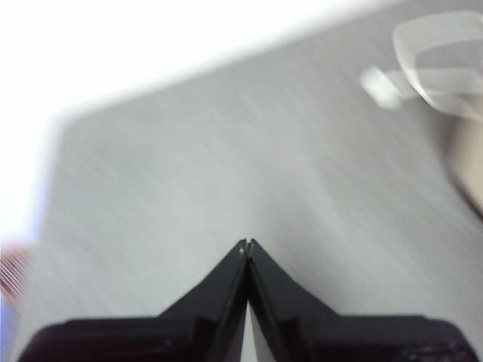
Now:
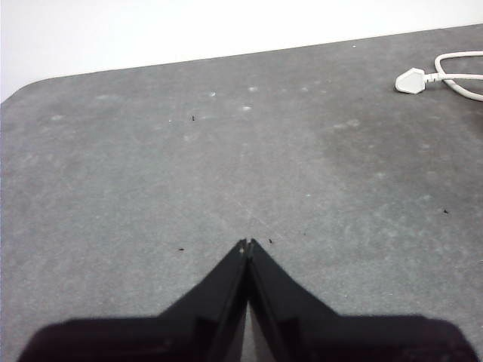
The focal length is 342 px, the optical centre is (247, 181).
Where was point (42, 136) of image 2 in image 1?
[108, 191]
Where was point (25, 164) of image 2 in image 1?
[109, 224]
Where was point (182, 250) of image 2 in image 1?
hidden
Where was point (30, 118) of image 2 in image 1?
[89, 172]
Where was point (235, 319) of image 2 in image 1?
on the gripper
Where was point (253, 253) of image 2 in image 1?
on the gripper
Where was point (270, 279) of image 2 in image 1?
on the gripper
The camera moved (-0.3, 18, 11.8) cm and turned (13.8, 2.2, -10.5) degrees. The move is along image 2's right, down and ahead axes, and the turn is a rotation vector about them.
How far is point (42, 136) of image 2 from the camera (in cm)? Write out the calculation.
Same point in image 1: (108, 191)
Lens distortion: small
With the camera's turn undone = (108, 191) rotated by (-13.8, -2.2, 10.5) degrees = (81, 248)
Shift in y = 248 - 136 = 112 px
Pixels from centre = 248 - 181 = 67 px
Depth = (focal length * move down - pixels from centre * move ahead) / shift = (342 * 18 - 67 * 11.8) / 112 = (6156 - 790.6) / 112 = 5365.4 / 112 = 47.9 cm
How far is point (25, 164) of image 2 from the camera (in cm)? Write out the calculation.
Same point in image 1: (109, 224)
Lens distortion: small
With the camera's turn undone = (109, 224) rotated by (-13.8, -2.2, 10.5) degrees = (72, 283)
Shift in y = 283 - 164 = 119 px
Pixels from centre = 283 - 181 = 102 px
Depth = (focal length * move down - pixels from centre * move ahead) / shift = (342 * 18 - 102 * 11.8) / 119 = (6156 - 1203.6) / 119 = 4952.4 / 119 = 41.6 cm
